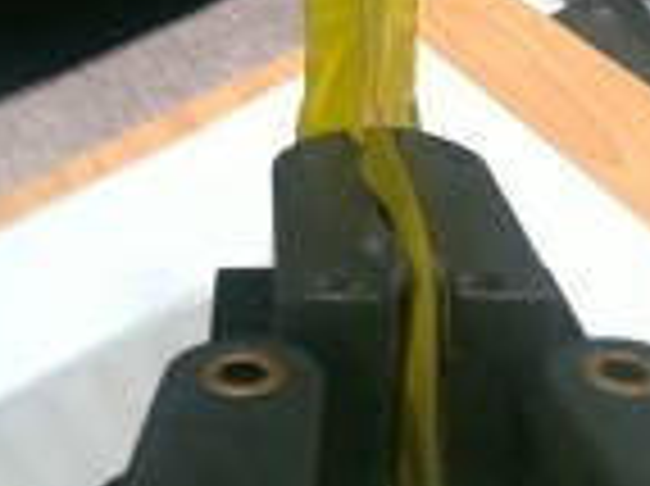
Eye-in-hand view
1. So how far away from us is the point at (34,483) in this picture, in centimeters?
Close to 23.5 centimeters.
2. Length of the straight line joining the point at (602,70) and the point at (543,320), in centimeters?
About 36.9 centimeters.
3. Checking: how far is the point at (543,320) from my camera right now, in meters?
It's roughly 0.079 meters from the lens.
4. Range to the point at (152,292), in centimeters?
Maybe 35.9 centimeters.
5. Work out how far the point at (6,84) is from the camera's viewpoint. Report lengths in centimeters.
Approximately 125.7 centimeters.
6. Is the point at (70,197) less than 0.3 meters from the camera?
Nope
